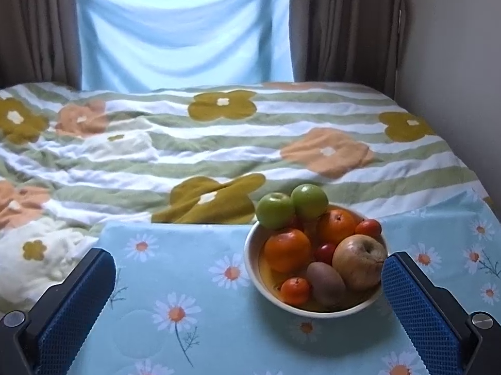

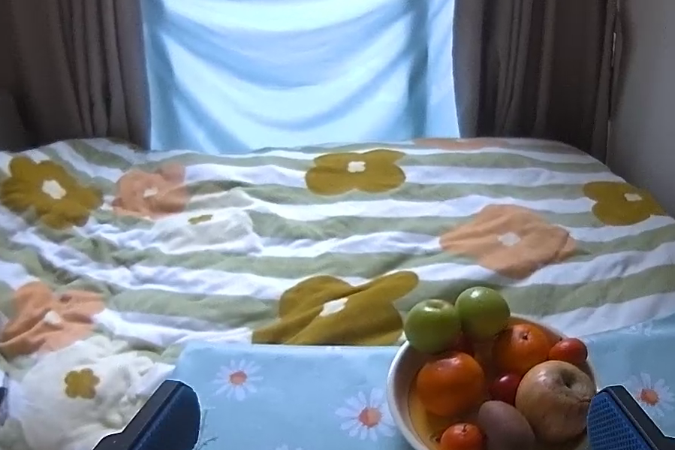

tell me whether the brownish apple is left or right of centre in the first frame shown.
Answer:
Right.
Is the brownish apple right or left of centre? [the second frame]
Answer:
Right.
